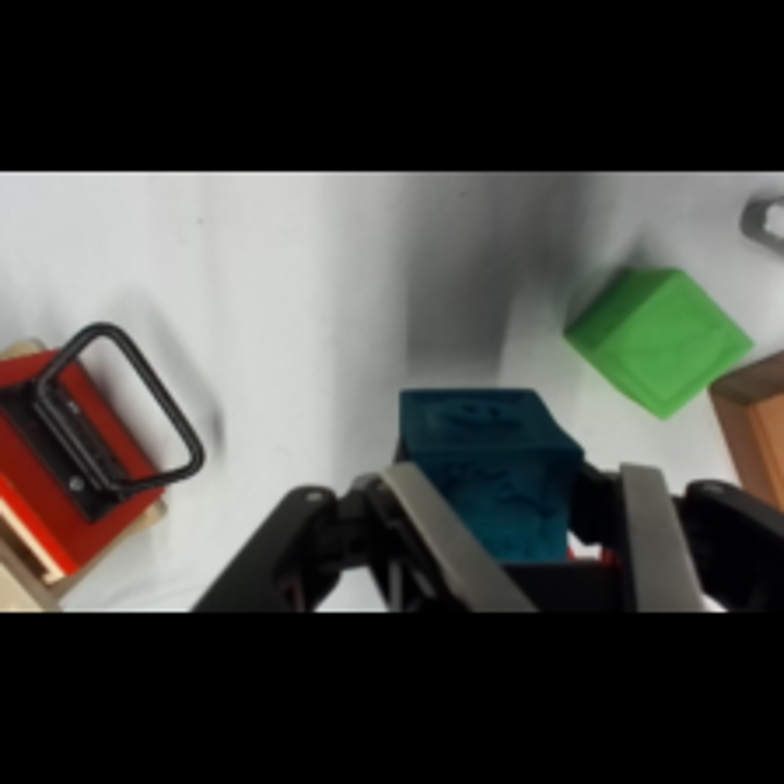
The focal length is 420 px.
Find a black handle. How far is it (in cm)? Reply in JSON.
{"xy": [43, 397], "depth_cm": 23.5}
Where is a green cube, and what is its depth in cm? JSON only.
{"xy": [656, 337], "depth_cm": 20.9}
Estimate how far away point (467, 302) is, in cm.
25.8
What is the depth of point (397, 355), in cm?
26.9
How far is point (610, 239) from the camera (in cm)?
24.3
